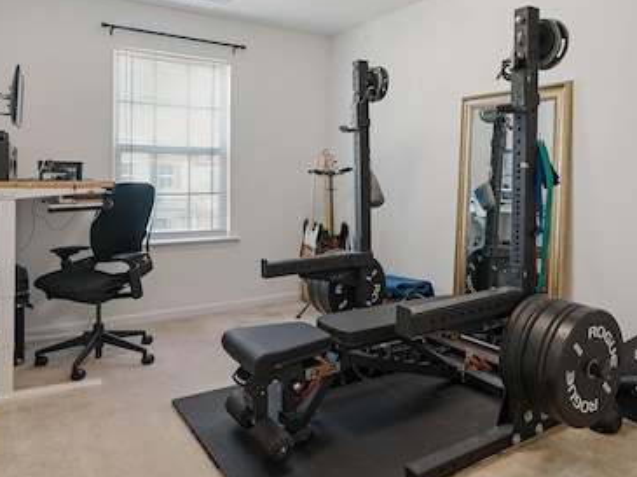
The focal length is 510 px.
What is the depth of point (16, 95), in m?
3.018
